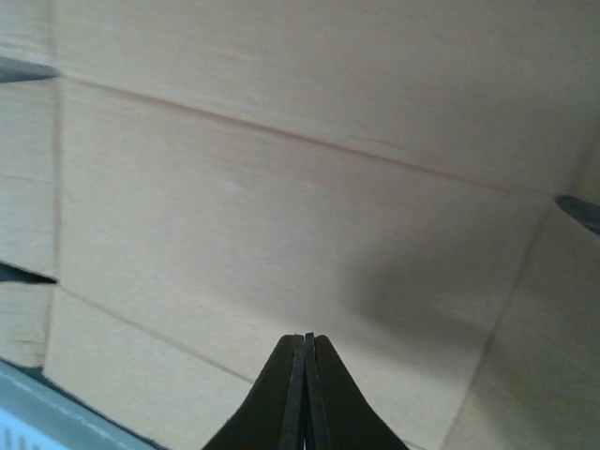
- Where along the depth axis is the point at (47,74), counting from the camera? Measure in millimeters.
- 143 mm.
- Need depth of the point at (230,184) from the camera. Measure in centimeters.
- 12.8 cm.
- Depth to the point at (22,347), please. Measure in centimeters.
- 19.2 cm.
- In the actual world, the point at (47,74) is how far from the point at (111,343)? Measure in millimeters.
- 117 mm.
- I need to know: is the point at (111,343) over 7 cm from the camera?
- Yes.
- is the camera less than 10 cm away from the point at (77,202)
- No.
